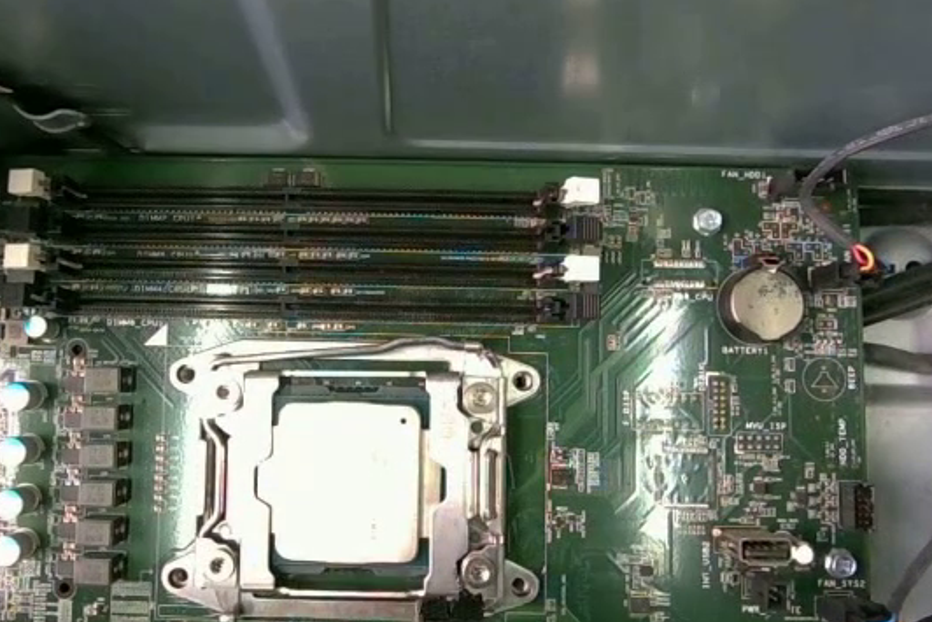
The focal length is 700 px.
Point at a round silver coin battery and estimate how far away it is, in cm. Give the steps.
Position in the image: (759, 302)
Endpoints: (732, 334), (792, 273)
Size in the image = sqrt((792 - 732)^2 + (334 - 273)^2) = 86 px
True size: about 2.3 cm
Depth = focal length * true size / size in the image = 700 * 2.3 / 86 = 18.7 cm
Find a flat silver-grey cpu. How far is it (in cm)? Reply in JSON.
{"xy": [345, 482], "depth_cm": 18.5}
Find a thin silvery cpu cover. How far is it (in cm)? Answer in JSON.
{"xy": [475, 482], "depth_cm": 18.6}
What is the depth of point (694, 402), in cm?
19.3
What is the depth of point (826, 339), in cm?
19.4
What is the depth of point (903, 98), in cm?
15.8
